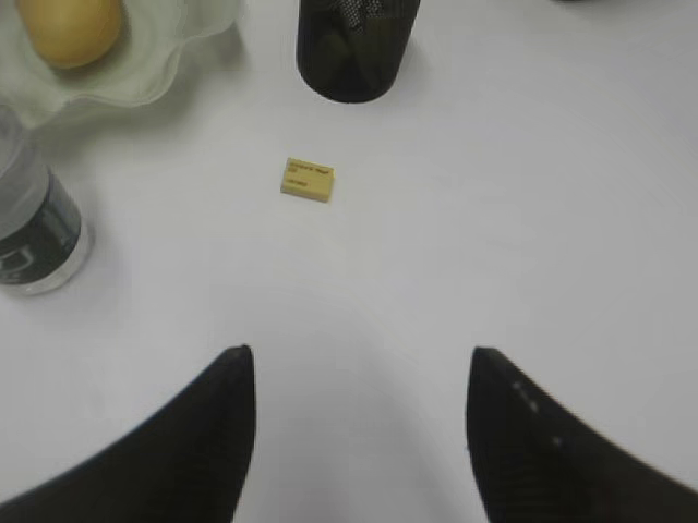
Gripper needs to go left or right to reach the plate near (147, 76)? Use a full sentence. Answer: To center on the plate near (147, 76), the arm must translate left.
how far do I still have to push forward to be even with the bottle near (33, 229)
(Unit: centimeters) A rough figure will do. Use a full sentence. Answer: Along the gripper's pointing direction, the bottle near (33, 229) lies ahead of the fingertips by 14 cm.
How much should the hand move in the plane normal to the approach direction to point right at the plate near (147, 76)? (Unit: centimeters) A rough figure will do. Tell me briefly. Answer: Shift 13 cm to the left and 5 cm up.
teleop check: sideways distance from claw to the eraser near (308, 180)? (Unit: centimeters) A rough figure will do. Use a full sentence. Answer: The lateral move that lines the hand up with the eraser near (308, 180) is 3 cm to the left.
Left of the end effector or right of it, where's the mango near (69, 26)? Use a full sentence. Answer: To line up with the mango near (69, 26), the gripper must shift left.
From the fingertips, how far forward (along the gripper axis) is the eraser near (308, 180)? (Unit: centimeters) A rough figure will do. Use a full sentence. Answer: Measured along the approach axis, the fingertips are short of the eraser near (308, 180) by 23 cm.
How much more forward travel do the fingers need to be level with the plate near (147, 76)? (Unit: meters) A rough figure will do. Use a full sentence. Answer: To be level with the plate near (147, 76), the gripper must still advance 0.25 m.
